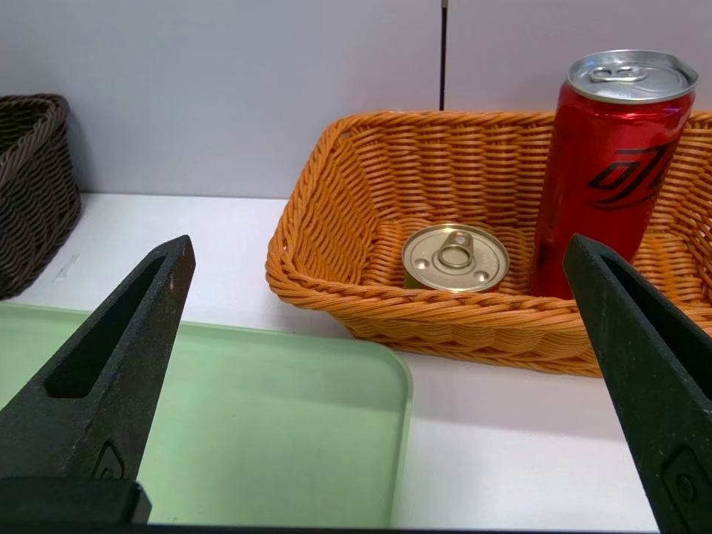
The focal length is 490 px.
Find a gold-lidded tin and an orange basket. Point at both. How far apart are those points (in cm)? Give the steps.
Gold-lidded tin: pixel (455, 259), depth ≈ 30.5 cm
Orange basket: pixel (409, 170), depth ≈ 38.0 cm
Difference in the image plane ≈ 7.4 cm
Depth difference = 38.0 − 30.5 = 7.5 cm
Distance = √(difference in the image plane² + depth difference²) = √(7.4² + 7.5²) = 10.5 cm
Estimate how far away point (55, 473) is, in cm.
6.2
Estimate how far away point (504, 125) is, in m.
0.347
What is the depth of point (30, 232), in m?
0.388
